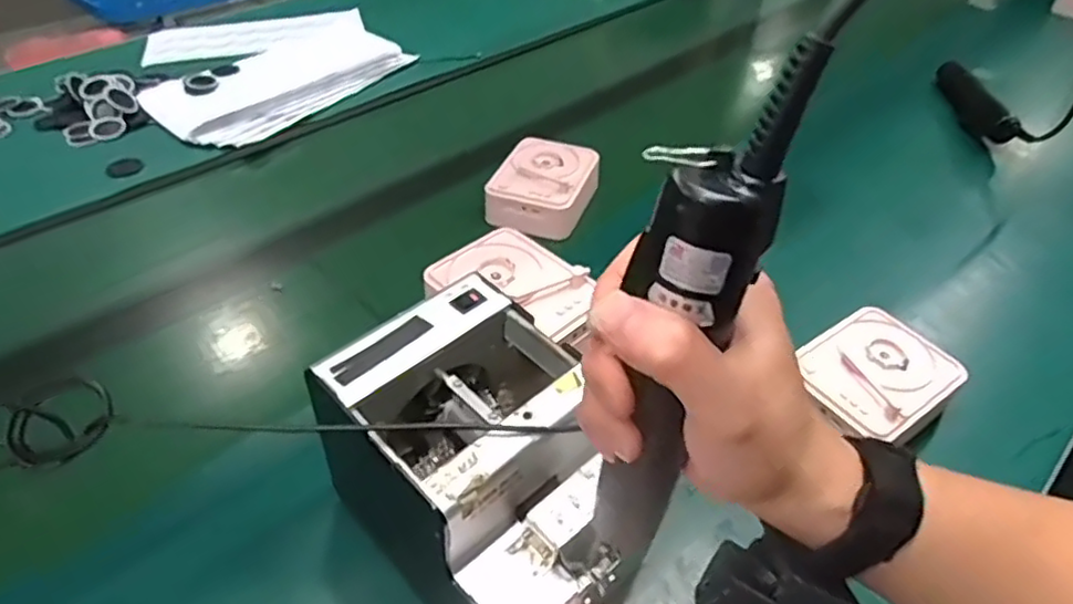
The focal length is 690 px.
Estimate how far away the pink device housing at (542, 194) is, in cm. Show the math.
Edges: (484, 187), (598, 187)
Actual size across the line of sight ≈ 12.6 cm
Size in pixels = 598 − 484 = 114 px
Distance = focal length × actual size / size in pixels = 690 × 12.6 / 114 = 76.3 cm
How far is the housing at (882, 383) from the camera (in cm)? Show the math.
Edges: (831, 327), (928, 424)
Actual size across the line of sight ≈ 11.1 cm
Size in pixels = √((928 − 831)² + (424 − 327)²) = 137 px
Distance = focal length × actual size / size in pixels = 690 × 11.1 / 137 = 55.9 cm
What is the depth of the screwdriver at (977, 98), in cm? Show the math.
Edges: (937, 69), (1008, 141)
Actual size across the line of sight ≈ 13.6 cm
Size in pixels = √((1008 − 937)² + (141 − 69)²) = 101 px
Distance = focal length × actual size / size in pixels = 690 × 13.6 / 101 = 92.9 cm
